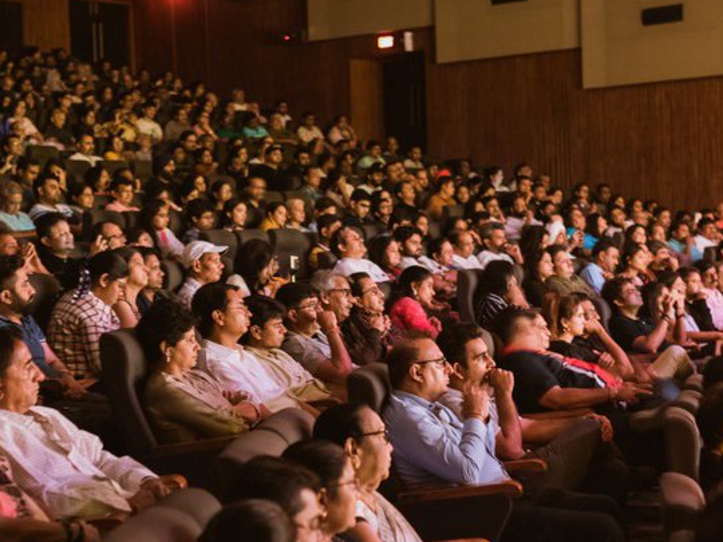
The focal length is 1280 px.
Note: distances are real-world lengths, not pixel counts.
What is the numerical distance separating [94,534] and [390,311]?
2875 millimetres

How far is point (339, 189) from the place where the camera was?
32.3ft

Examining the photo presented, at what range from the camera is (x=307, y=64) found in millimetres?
14286

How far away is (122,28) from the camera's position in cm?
1503

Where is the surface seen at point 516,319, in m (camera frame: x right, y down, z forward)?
(0.53, 0.17, 4.38)

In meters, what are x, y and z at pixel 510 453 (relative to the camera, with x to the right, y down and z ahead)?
(0.43, 0.52, 3.67)

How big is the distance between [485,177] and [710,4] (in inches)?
101

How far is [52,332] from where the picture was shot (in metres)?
4.21

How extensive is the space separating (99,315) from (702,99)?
29.7 feet

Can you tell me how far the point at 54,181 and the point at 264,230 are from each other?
4.24 feet

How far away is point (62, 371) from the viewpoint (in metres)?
4.06

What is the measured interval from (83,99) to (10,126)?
1.79m

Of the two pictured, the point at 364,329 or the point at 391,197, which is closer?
the point at 364,329

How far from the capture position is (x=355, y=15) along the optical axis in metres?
13.8

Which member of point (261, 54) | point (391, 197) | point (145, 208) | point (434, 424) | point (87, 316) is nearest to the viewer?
point (434, 424)

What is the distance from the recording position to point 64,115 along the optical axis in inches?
397

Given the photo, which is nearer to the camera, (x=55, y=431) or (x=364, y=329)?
(x=55, y=431)

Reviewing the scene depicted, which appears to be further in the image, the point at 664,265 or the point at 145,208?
the point at 664,265

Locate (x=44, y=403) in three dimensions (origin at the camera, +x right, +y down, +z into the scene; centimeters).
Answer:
(-100, 42, 398)

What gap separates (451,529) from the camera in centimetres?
302

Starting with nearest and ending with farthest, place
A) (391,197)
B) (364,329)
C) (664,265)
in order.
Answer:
(364,329)
(664,265)
(391,197)

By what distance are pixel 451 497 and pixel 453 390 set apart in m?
0.70

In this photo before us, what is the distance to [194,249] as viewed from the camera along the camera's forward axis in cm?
574
